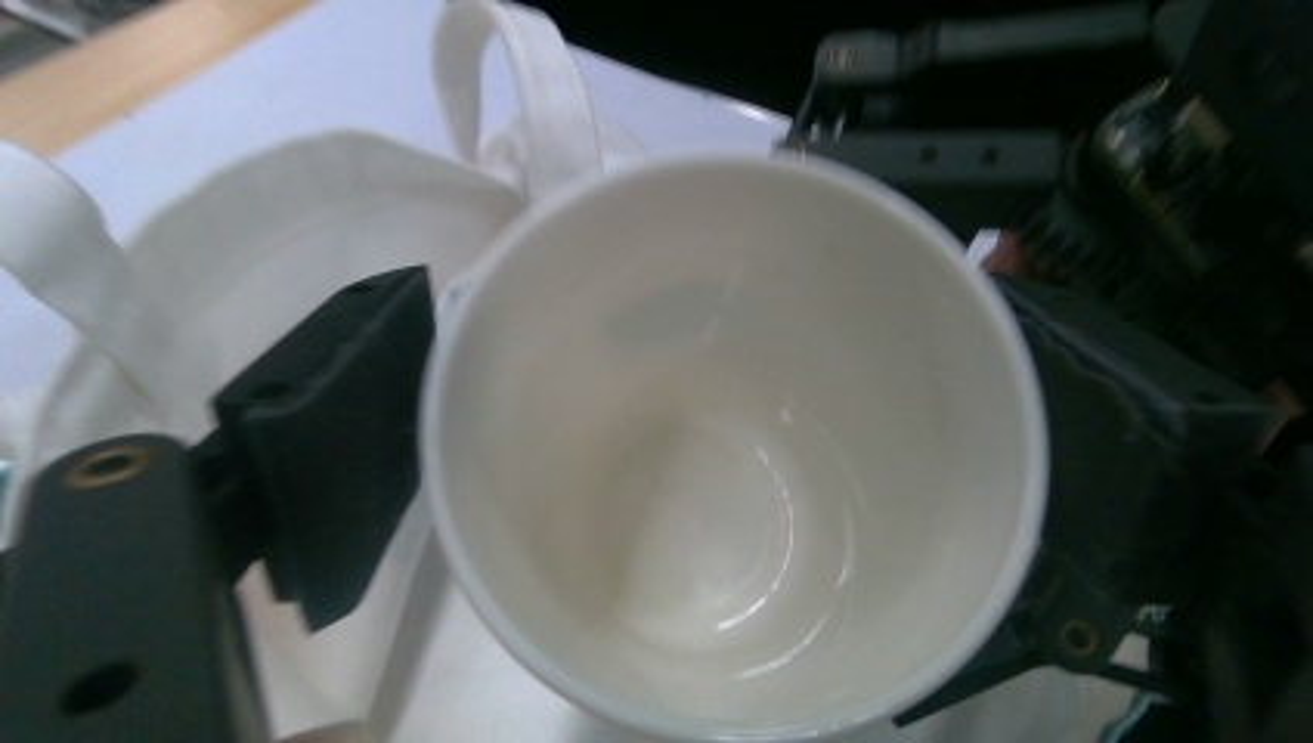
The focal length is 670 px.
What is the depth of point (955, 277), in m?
0.089
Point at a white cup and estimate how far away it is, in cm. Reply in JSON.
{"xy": [735, 459], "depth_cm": 12.7}
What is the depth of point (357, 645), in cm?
18.5
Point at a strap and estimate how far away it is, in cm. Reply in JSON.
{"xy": [562, 134], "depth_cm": 19.8}
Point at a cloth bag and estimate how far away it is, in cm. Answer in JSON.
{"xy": [345, 208], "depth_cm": 21.7}
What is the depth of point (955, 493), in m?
0.093
